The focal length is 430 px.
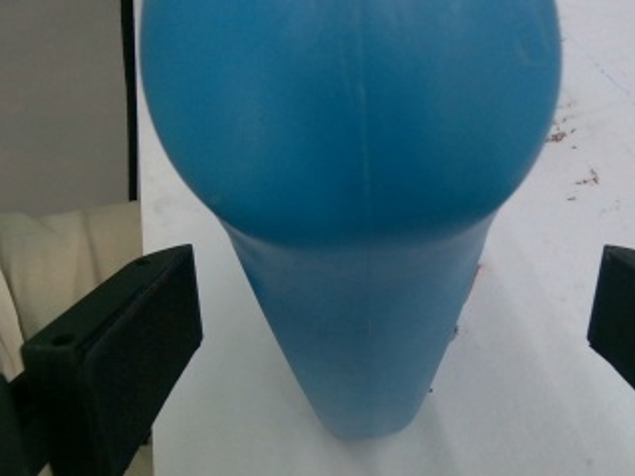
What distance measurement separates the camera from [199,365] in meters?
0.195

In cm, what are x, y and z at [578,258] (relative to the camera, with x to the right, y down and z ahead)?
(12.6, 1.0, 19.8)

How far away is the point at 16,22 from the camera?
1.869m

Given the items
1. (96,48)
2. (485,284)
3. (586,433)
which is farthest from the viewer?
(96,48)

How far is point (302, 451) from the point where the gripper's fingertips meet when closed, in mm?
102

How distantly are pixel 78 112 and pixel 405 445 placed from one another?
170.0 centimetres

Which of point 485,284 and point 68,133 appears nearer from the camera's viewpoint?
point 485,284

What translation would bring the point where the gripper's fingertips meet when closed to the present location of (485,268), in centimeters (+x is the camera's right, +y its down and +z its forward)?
(6.3, 0.8, 9.0)

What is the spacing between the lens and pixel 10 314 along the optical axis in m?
0.333

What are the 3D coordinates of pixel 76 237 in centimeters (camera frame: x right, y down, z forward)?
(-20.2, -0.1, 37.9)

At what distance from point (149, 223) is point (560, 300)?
0.210 m

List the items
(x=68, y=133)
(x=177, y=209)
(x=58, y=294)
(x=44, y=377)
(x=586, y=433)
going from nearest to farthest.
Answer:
(x=44, y=377) < (x=586, y=433) < (x=177, y=209) < (x=58, y=294) < (x=68, y=133)

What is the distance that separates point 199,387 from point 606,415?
169 millimetres

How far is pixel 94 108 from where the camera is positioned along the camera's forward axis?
1545mm

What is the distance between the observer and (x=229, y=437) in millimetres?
178

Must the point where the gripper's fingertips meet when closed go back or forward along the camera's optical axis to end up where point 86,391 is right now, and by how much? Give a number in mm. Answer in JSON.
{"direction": "back", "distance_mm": 50}

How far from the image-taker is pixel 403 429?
0.551ft

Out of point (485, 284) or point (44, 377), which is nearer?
point (44, 377)

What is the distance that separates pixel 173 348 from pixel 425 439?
0.407ft

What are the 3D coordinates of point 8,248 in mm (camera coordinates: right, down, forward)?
(-245, 9, 363)

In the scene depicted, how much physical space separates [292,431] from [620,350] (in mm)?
130

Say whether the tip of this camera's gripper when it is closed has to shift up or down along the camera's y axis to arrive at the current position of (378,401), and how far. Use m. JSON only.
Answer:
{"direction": "down", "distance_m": 0.039}

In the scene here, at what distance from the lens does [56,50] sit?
1.740m

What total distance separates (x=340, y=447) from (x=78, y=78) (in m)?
1.836

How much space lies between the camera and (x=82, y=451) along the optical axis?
64mm

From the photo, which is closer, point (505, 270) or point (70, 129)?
point (505, 270)

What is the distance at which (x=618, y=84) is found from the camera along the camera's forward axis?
250 mm
